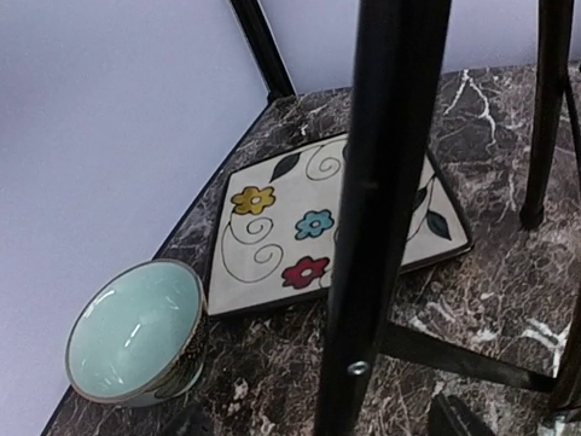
Of the music stand located at (390, 92) and pixel (161, 226), the camera is closer to the music stand located at (390, 92).
Along the camera's viewing axis, pixel (221, 306) is 31.2 centimeters out.
The distance of pixel (221, 306) from the music stand located at (390, 92) is about 28.0 centimeters.
Pixel (350, 180) lies at roughly 6.5 centimeters from the camera.
In this image, the depth of pixel (133, 262) is roughly 43.5 centimeters.
A straight line from pixel (350, 180) to pixel (221, 400) would be 24.9 centimeters long.
Between pixel (221, 400) and pixel (63, 313), the object deeper in the scene is pixel (63, 313).
Pixel (318, 137) sits 49.3 centimeters from the camera.
